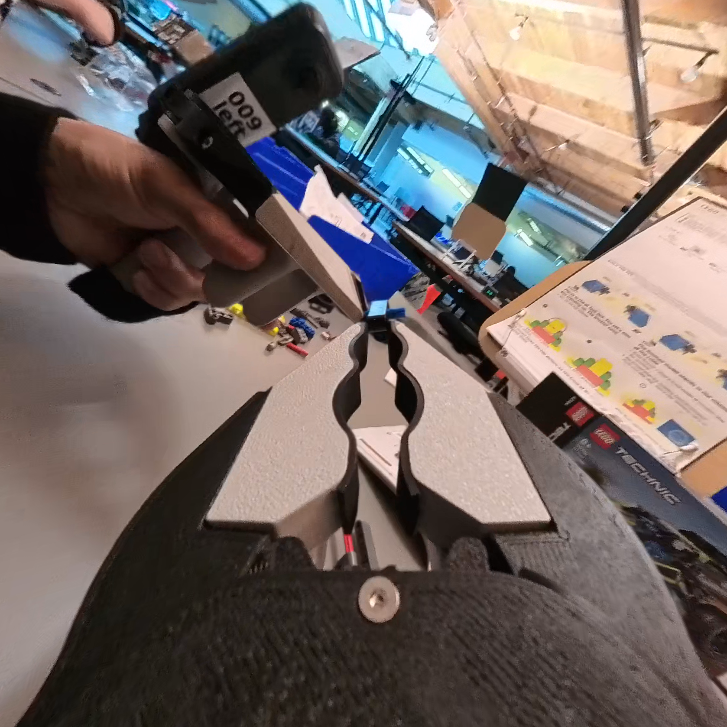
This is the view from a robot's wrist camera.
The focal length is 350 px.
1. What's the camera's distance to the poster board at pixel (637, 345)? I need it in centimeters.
Approx. 46.2 centimeters.
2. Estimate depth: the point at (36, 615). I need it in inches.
Approx. 5.2 inches.
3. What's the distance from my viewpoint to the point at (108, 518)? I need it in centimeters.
Approx. 16.7 centimeters.
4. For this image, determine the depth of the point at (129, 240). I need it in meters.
Approx. 0.190 meters.
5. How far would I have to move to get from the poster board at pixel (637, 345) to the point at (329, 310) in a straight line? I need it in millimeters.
Approx. 433 millimeters.
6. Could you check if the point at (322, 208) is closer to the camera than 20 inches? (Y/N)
N.
